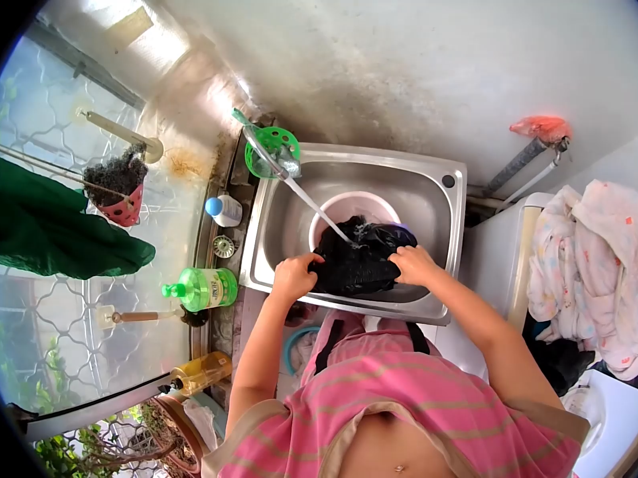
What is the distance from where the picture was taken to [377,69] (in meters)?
0.501

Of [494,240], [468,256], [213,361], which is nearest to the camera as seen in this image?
[494,240]

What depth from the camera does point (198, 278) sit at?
0.617m

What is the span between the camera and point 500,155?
29.51 inches

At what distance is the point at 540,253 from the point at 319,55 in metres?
0.681

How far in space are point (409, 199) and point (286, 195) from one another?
400 mm

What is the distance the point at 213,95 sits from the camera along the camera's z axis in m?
0.555

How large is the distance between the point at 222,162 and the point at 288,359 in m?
1.050

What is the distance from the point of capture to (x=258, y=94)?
27.22 inches

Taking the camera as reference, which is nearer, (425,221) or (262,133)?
(262,133)

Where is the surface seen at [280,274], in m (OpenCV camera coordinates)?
(-0.076, 0.070, 0.481)

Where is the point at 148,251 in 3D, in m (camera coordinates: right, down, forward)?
(-0.387, 0.030, 0.457)

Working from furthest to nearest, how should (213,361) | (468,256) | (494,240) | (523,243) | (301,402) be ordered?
(468,256) → (213,361) → (494,240) → (523,243) → (301,402)

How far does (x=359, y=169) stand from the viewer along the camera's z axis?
2.447 feet

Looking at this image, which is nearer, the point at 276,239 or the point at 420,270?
the point at 420,270

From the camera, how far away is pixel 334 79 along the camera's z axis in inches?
22.71

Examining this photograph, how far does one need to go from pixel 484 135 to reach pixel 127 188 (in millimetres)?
1017

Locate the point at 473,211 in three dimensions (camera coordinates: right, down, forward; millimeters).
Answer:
(833, -149, 1134)

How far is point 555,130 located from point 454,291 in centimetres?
54.9

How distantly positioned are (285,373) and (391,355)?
117.1 cm

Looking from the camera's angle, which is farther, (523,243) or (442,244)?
(442,244)

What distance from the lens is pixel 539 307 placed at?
0.341 metres

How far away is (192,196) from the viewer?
649 mm
